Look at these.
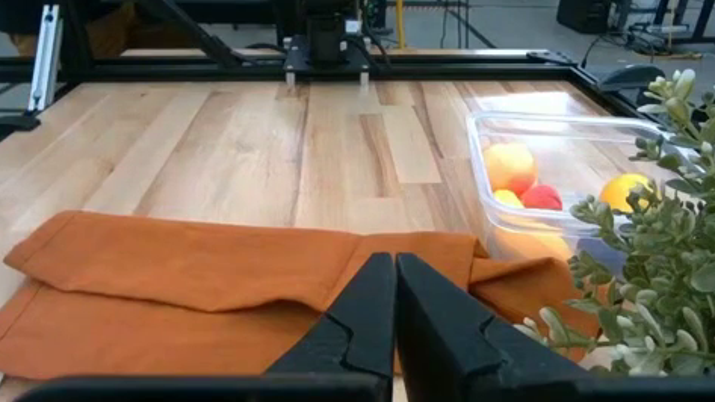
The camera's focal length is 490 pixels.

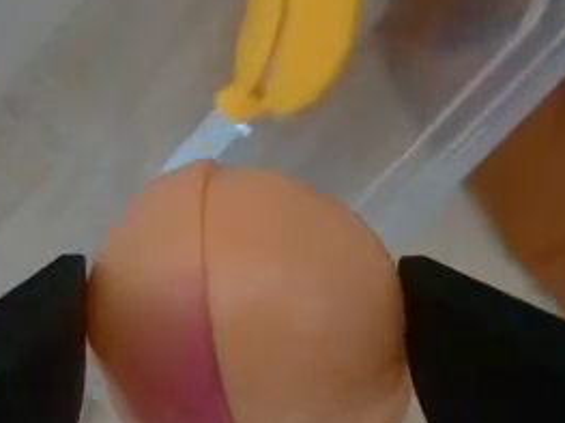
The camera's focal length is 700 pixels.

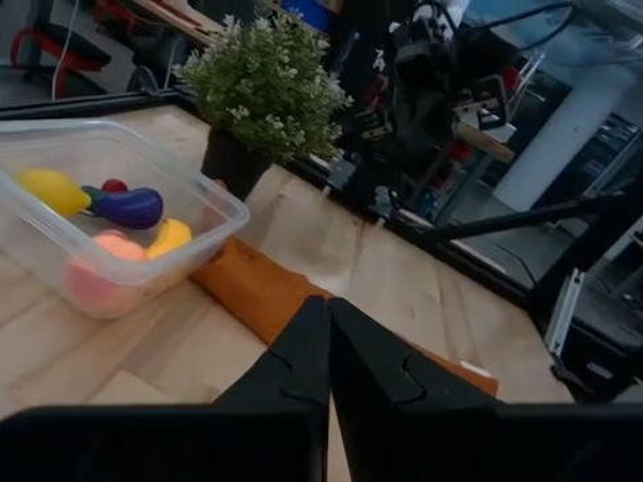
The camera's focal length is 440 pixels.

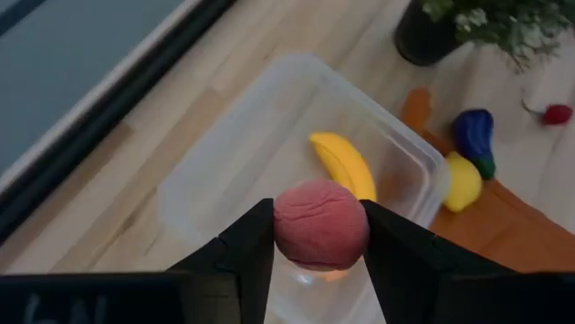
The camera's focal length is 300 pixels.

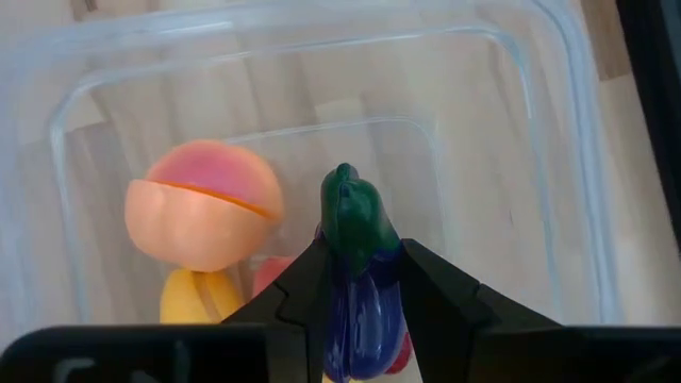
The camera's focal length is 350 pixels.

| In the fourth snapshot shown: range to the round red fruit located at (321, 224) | 0.086m |
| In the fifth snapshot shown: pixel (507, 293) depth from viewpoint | 0.167m |
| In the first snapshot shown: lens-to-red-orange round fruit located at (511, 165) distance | 0.399m |
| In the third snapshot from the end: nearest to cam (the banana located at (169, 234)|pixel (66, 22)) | the banana located at (169, 234) |
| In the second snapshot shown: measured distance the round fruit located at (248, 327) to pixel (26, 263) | 0.161m |
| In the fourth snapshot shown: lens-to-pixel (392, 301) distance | 0.079m |
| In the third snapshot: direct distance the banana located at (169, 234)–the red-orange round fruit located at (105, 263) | 0.110m |
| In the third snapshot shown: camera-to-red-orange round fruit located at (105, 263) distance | 0.237m |
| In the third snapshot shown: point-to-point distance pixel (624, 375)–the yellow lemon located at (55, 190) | 0.901m |
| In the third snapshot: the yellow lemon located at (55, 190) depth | 0.309m |
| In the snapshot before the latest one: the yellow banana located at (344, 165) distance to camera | 0.255m |
